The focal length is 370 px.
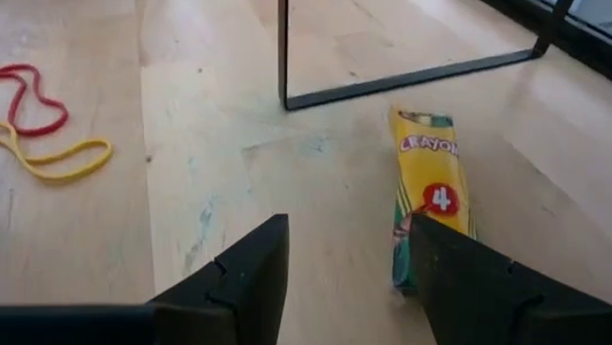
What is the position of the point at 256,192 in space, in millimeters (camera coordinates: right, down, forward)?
(-23, 9, 175)

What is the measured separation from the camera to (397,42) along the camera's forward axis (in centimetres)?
28.1

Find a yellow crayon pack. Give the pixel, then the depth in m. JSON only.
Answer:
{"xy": [431, 192], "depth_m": 0.147}

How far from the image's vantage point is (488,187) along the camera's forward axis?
0.180 metres

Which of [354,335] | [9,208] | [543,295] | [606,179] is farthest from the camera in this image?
[606,179]

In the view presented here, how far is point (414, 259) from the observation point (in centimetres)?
10.1

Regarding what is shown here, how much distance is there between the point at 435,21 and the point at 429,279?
278 mm

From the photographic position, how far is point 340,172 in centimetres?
18.5

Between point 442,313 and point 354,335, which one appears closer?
point 442,313

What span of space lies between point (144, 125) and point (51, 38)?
0.139m

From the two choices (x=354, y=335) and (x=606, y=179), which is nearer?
(x=354, y=335)

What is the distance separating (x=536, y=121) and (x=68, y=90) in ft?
0.927

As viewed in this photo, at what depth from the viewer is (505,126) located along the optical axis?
8.38 inches

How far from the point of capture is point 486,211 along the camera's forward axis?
0.170 metres

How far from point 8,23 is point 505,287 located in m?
0.371

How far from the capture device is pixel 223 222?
0.163 metres

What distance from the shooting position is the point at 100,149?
19.3 cm

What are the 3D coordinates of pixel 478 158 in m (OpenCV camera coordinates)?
(0.091, -0.007, 0.194)
